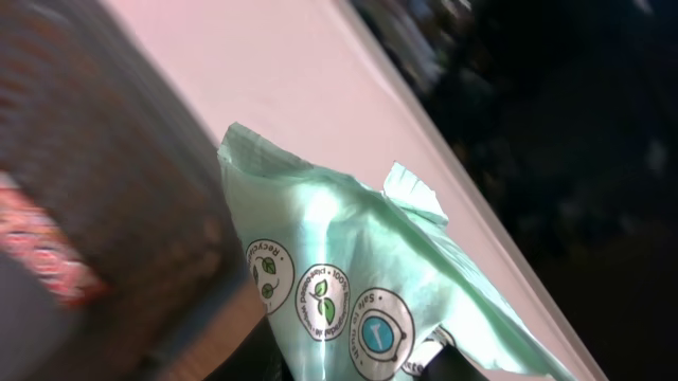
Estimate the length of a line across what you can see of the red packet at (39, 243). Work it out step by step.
Actual size ≈ 4.9 cm
Endpoints: (22, 263), (56, 226)
Size in pixels = √((56 - 22)² + (263 - 226)²) = 50 px
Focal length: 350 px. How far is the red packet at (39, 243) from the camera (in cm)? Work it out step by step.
Depth = focal length · actual size / size in pixels = 350 · 4.9 / 50 = 34.3 cm
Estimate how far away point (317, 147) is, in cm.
60.7
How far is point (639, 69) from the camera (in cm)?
54.1
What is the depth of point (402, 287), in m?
0.070
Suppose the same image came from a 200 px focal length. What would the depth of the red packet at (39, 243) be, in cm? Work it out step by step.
Depth = focal length · actual size / size in pixels = 200 · 4.9 / 50 = 19.6 cm
